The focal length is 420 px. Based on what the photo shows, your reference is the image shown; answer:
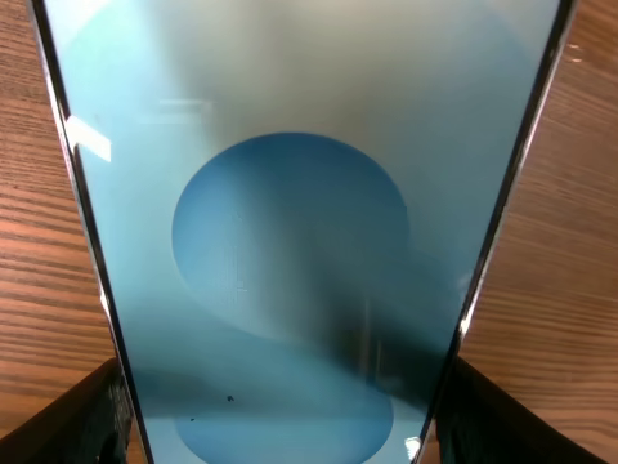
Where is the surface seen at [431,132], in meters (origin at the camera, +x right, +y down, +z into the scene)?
(0.019, -0.016, 0.066)

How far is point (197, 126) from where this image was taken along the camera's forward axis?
0.206ft

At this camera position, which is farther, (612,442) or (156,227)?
(612,442)

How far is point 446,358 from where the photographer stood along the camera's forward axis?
0.09 meters

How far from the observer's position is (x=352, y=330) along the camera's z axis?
0.265 ft

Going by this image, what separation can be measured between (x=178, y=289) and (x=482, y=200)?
0.06 m

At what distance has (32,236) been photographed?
164mm

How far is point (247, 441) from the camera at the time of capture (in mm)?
90

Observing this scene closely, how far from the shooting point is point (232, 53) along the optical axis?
5.9cm

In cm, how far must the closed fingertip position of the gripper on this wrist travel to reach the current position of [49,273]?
13.3

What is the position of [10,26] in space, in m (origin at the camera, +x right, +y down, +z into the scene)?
(-0.098, -0.067, 0.130)

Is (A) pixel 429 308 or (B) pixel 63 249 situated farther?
(B) pixel 63 249

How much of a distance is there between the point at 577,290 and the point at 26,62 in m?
0.31

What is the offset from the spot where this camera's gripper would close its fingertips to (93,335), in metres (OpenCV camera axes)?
(-0.097, 0.016, 0.099)

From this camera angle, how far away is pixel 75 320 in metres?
0.19

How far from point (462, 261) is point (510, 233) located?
0.574 ft

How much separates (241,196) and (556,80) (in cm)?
18.6

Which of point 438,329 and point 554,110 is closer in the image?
point 438,329

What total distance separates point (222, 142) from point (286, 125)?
10 millimetres

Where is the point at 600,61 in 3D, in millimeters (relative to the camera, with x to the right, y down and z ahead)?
(131, -77, 194)

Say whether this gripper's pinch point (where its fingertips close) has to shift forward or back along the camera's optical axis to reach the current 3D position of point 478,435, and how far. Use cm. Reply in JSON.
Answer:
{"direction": "back", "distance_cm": 2.4}

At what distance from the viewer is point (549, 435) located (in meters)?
0.06

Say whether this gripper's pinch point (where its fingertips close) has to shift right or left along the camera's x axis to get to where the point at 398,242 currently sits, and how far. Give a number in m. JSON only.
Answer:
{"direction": "right", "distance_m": 0.022}

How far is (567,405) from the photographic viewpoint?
1.103 ft

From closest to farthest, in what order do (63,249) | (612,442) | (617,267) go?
(63,249) < (617,267) < (612,442)

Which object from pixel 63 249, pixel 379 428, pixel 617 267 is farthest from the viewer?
pixel 617 267
